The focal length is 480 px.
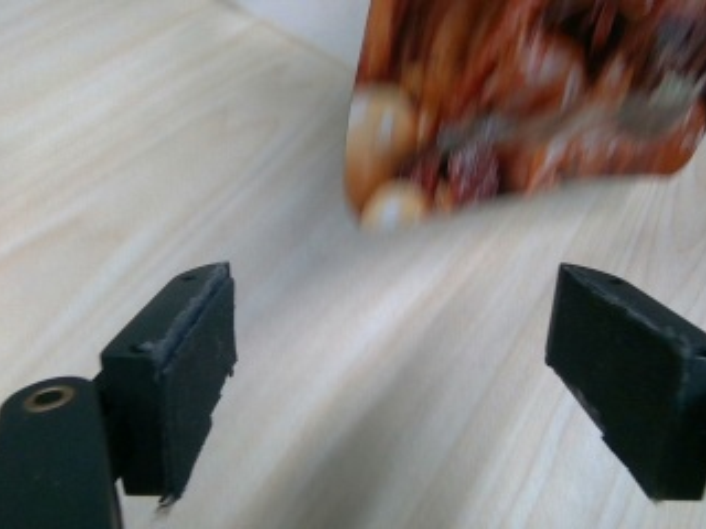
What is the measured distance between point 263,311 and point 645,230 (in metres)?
0.16

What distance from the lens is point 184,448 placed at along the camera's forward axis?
7.4 cm

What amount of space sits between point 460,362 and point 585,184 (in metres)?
0.11

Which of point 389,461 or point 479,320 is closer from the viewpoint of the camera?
point 389,461

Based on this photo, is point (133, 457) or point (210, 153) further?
point (210, 153)

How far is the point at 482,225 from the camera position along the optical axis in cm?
18.9

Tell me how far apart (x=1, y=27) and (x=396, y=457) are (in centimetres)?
25.7

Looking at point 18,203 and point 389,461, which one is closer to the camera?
point 389,461

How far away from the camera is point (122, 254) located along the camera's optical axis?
0.17 meters

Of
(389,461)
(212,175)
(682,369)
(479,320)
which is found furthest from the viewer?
(212,175)

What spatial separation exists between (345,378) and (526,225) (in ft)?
0.32

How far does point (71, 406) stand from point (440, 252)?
13.9cm

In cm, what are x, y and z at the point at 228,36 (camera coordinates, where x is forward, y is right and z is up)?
(23.3, -6.1, 11.2)

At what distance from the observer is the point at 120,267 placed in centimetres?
16.3

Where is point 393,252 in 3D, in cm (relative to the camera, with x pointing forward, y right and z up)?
(17.8, 1.5, 0.5)

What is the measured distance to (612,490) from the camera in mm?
142

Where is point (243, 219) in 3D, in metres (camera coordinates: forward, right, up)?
(0.178, -0.041, 0.017)

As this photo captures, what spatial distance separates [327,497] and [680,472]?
0.09 metres

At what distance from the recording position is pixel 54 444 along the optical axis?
2.20 inches

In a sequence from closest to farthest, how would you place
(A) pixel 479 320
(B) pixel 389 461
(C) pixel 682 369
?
(C) pixel 682 369, (B) pixel 389 461, (A) pixel 479 320

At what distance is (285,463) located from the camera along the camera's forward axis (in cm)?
13.7

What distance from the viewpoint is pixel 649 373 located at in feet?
0.23

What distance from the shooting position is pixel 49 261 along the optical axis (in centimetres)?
16.1

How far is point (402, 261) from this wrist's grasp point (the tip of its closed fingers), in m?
0.07

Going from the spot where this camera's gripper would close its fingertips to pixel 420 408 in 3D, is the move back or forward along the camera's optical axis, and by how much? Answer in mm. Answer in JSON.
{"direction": "forward", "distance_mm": 36}

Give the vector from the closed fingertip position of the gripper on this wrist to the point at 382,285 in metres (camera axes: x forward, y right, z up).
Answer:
(0.057, 0.001, -0.001)

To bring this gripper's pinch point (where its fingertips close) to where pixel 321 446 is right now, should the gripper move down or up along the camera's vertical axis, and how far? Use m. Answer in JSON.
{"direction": "down", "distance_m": 0.047}
